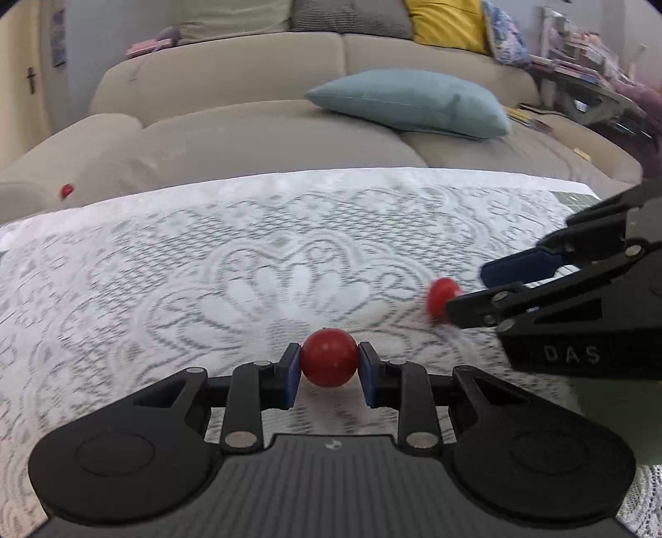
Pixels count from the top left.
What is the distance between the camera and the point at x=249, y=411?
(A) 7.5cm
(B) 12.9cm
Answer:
A
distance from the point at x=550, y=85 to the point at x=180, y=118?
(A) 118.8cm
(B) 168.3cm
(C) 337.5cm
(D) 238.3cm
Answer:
B
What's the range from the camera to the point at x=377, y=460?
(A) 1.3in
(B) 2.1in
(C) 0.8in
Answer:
B
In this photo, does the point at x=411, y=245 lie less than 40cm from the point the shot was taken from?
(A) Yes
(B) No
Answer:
A
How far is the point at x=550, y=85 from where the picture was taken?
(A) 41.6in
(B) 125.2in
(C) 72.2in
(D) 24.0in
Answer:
A
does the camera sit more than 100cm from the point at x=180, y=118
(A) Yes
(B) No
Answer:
B
